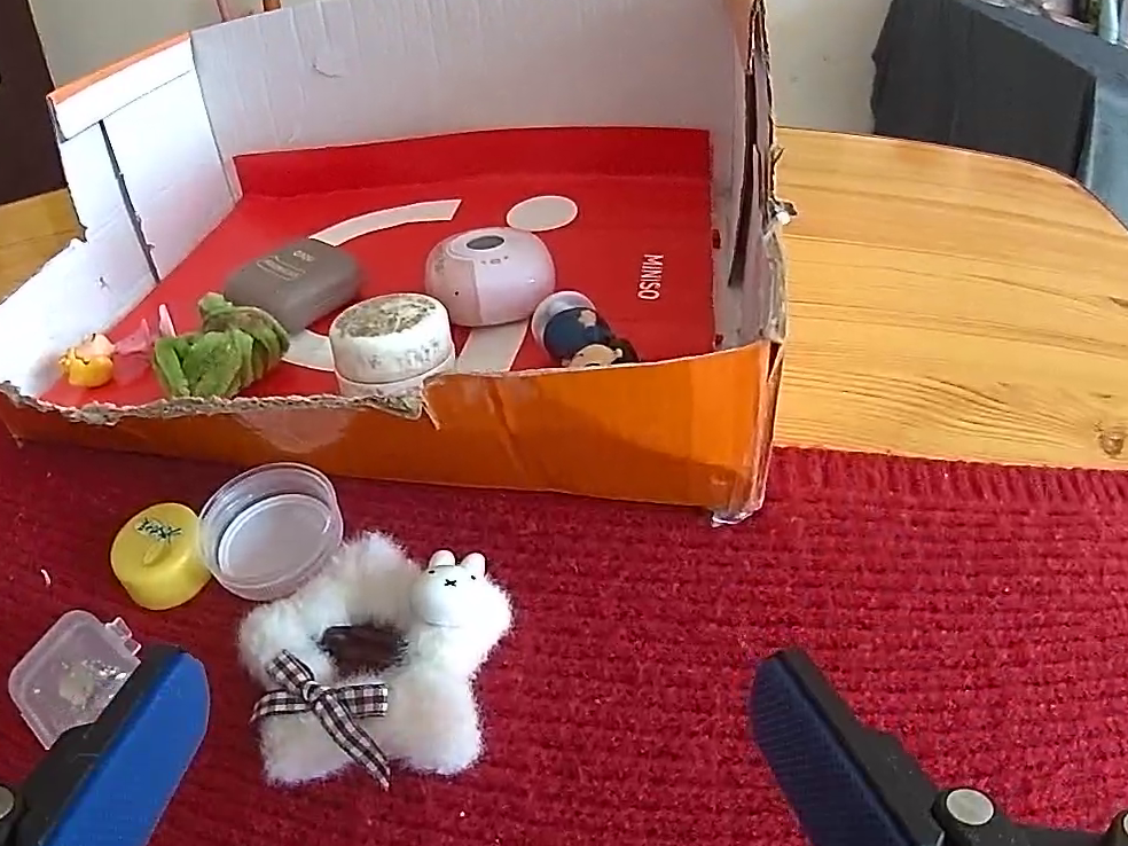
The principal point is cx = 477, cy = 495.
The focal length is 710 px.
Output the position of the pink speaker relative to the camera: x, y, z in m, axes x right, y up, z backward.
(0.005, 0.059, -0.227)

